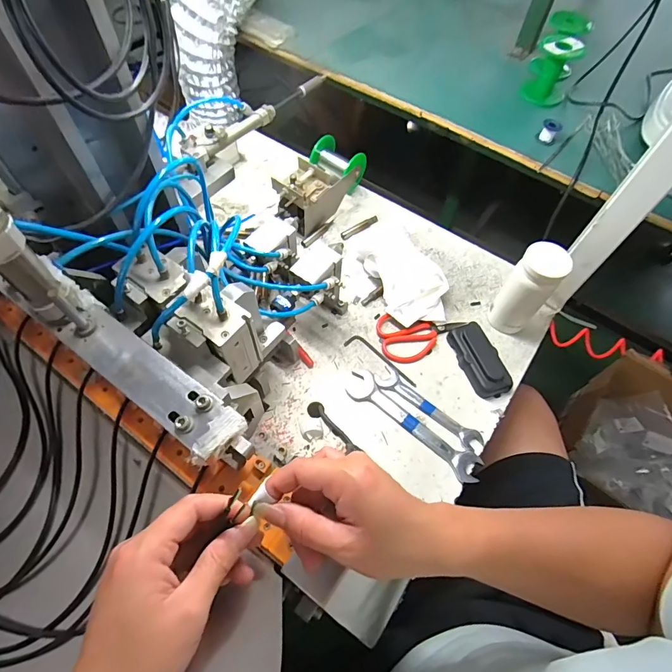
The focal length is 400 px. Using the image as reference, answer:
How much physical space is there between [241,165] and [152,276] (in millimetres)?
443

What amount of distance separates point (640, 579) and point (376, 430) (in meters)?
0.281

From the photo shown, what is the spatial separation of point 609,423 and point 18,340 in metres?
1.233

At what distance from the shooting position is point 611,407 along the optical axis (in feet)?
3.355

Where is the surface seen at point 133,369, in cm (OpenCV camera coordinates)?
(-15.7, 2.6, 31.1)

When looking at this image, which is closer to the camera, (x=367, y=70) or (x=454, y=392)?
(x=454, y=392)

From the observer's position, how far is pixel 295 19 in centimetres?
78.1

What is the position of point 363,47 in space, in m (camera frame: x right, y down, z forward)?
(0.049, -0.515, 0.713)

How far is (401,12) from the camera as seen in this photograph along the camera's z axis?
2.544 ft

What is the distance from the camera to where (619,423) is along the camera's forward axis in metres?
1.028

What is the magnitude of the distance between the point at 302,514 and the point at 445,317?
388 mm

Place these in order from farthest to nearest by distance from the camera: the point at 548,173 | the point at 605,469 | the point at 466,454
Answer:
the point at 605,469 > the point at 548,173 > the point at 466,454

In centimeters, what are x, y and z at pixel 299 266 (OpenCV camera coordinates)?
(-4.6, -8.7, 50.1)

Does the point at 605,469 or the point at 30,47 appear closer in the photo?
the point at 30,47

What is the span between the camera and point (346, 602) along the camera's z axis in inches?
11.95

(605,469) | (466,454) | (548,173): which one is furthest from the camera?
(605,469)

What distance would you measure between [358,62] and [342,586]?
783 millimetres

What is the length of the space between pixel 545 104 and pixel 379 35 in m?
0.322

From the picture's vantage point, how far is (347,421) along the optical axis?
0.513 m

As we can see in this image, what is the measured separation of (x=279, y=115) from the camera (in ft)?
5.311

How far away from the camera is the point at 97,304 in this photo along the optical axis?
1.121 feet

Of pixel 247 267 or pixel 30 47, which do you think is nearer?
pixel 30 47

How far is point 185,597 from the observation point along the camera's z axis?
9.22 inches
